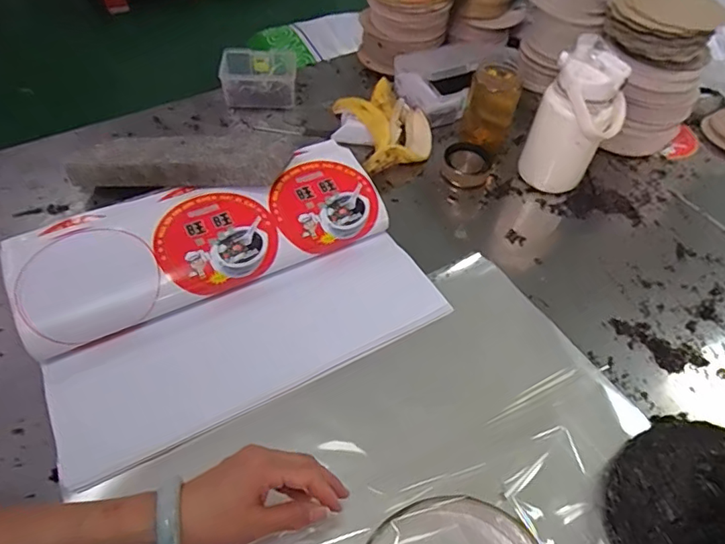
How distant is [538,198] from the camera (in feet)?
2.649

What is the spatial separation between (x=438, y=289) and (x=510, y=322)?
0.100 meters

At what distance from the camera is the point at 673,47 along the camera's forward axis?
0.758 metres

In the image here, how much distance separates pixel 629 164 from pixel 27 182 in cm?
95.5

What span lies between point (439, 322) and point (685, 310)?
0.339 m

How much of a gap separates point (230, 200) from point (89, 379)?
0.270 metres

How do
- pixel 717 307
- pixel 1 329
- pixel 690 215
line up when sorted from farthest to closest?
pixel 690 215, pixel 717 307, pixel 1 329

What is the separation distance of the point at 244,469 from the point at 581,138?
0.609 m

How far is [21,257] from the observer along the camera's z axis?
0.622m

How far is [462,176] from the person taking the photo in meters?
0.814

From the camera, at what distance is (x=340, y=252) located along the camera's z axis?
709 millimetres

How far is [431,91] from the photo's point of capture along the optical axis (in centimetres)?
88.2

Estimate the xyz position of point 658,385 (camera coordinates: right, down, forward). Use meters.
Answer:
(0.355, 0.136, 0.617)

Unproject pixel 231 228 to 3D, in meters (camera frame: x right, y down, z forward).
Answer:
(-0.165, -0.055, 0.650)

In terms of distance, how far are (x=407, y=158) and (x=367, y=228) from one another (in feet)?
0.570

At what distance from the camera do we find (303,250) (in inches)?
26.30

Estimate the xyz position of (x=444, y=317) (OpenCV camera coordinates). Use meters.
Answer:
(0.103, 0.057, 0.648)

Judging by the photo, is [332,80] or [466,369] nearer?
[466,369]

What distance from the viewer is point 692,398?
1.999 ft

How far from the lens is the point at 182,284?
619 millimetres

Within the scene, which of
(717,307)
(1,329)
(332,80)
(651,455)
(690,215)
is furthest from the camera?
(332,80)

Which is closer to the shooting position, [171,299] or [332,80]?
[171,299]

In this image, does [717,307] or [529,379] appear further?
[717,307]
